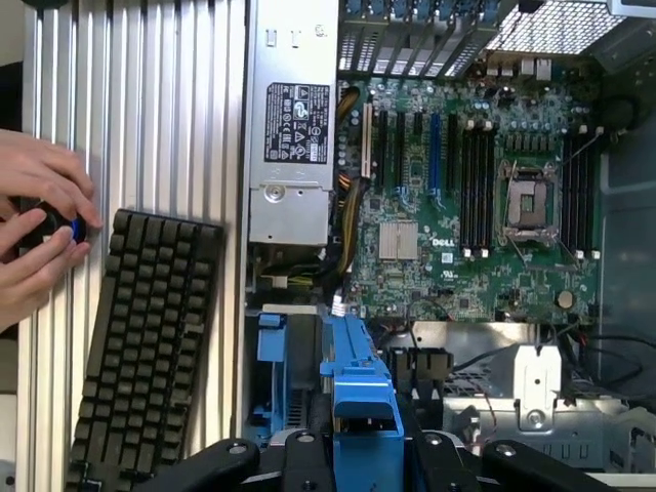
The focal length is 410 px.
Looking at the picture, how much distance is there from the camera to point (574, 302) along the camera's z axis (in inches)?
19.06

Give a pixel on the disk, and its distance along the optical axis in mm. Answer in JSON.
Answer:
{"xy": [359, 394], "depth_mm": 109}

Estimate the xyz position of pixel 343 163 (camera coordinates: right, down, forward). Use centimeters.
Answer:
(1.9, -10.1, 46.8)

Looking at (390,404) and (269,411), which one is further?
(269,411)

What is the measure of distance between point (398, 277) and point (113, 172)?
1.193 feet

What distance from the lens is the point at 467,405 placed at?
1.315 ft

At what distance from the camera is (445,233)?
1.568 feet

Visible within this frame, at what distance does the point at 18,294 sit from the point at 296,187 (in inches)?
13.04

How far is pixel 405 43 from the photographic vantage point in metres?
0.403

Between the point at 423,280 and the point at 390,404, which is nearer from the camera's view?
the point at 390,404

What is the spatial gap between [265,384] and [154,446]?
176mm

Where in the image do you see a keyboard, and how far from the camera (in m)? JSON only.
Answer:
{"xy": [155, 339], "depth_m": 0.453}

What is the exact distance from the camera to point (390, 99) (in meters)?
0.476

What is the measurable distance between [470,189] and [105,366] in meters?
0.474

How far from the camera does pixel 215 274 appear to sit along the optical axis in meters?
0.469

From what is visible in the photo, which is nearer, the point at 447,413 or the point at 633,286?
the point at 447,413

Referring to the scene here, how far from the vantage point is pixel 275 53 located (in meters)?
0.322

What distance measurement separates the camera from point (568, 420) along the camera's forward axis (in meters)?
0.398

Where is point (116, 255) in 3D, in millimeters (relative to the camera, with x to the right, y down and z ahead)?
(-239, 6, 455)

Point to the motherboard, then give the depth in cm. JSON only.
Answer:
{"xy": [472, 196], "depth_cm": 47.8}
